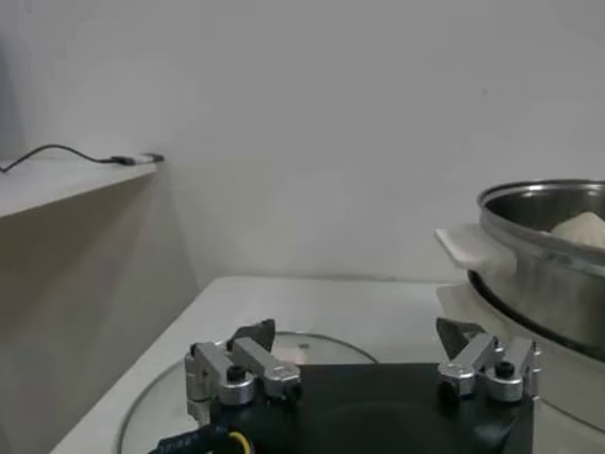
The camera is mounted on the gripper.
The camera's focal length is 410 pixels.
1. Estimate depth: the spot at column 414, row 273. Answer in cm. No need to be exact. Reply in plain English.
I'd estimate 71 cm.
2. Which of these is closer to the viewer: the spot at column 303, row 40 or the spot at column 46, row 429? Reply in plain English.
Going with the spot at column 303, row 40.
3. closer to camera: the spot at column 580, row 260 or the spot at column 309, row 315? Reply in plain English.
The spot at column 580, row 260.
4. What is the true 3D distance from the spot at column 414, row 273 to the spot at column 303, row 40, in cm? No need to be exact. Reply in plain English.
My estimate is 43 cm.
